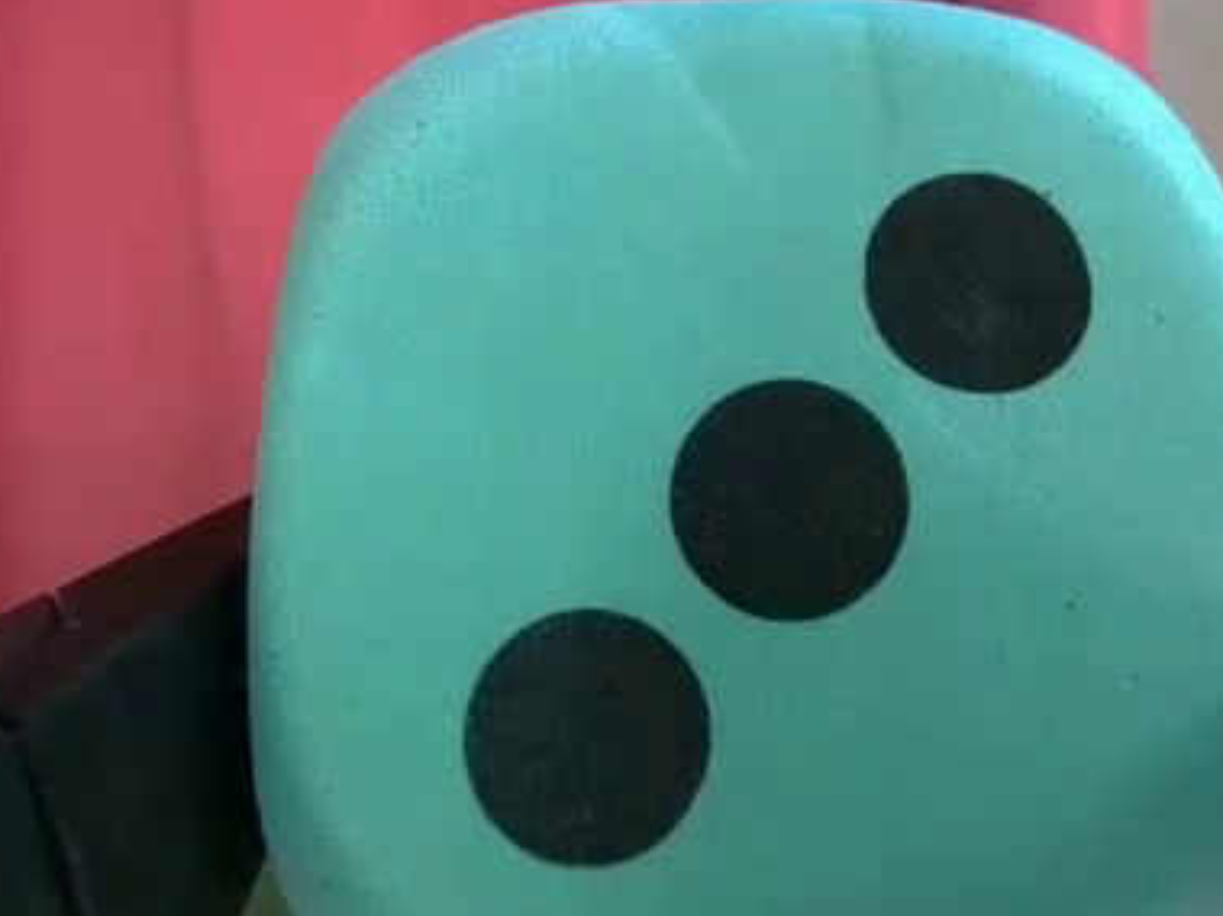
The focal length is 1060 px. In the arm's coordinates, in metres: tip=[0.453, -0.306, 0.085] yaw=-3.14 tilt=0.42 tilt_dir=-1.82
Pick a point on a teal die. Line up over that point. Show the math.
Teal die: at (779, 537)
Spot straight below the gripper: (769, 520)
Offset right in the picture: about -0.007 m
Offset up in the picture: about 0.003 m
Picture right, in the arm's axes = (cos(yaw), sin(yaw)) = (cos(-3.14), sin(-3.14)) = (-1.000, -0.002)
Picture up, in the arm's axes = (-sin(yaw), cos(yaw)) = (0.002, -1.000)
Move = offset right * picture right + offset up * picture up = -0.007 * (-1.000, -0.002) + 0.003 * (0.002, -1.000) = (0.007, -0.003) m
Goal = tip + move = (0.453, -0.306) + (0.007, -0.003) = (0.460, -0.309) m
Length of the move = sqrt(0.007^2 + (-0.003)^2) = 0.008 m
Already lined up (within 0.02 m)? 0.008 < 0.02, so yes
